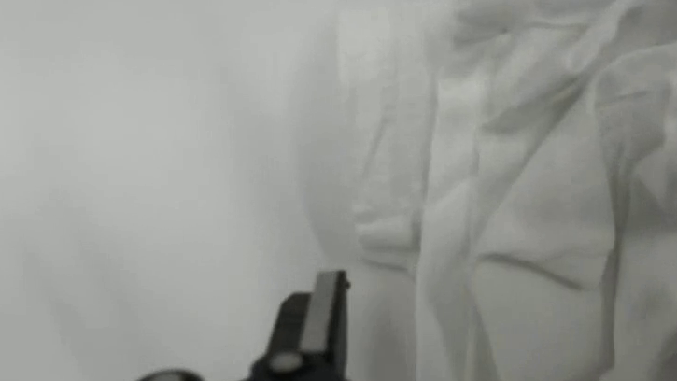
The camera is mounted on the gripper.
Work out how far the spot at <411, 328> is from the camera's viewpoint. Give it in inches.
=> around 8.6 inches
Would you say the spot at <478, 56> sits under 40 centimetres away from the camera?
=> yes
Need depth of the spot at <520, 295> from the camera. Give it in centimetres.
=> around 17.2 centimetres
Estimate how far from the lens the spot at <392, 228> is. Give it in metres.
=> around 0.200 metres
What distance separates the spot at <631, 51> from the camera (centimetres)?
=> around 16.5 centimetres
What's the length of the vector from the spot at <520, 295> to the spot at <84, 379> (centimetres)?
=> around 17.3 centimetres
